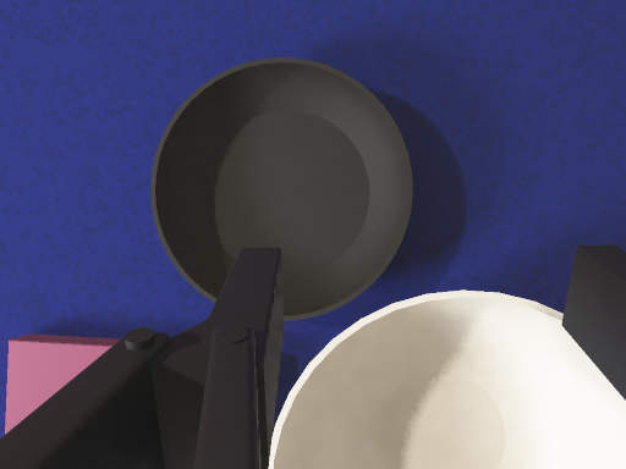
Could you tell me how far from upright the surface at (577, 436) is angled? 40°
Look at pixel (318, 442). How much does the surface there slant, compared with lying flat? 51°
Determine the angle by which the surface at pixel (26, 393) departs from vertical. 90°
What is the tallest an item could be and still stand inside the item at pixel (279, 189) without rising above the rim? 2.6 cm
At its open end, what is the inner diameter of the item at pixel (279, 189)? 12.5 cm
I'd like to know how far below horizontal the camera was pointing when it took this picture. 86°
